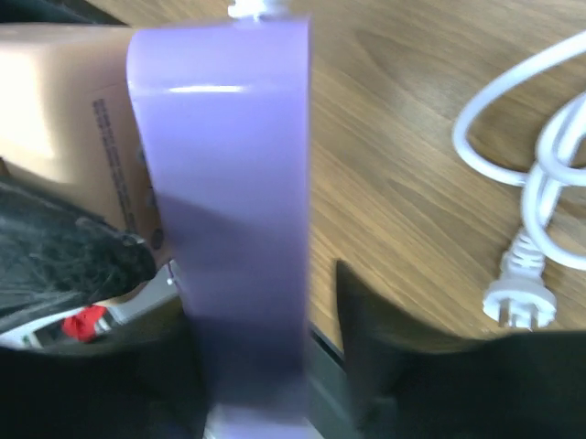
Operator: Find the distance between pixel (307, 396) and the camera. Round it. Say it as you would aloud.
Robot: eleven centimetres
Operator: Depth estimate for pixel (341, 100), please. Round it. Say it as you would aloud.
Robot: twenty-four centimetres
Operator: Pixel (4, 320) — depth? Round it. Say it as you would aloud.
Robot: seven centimetres
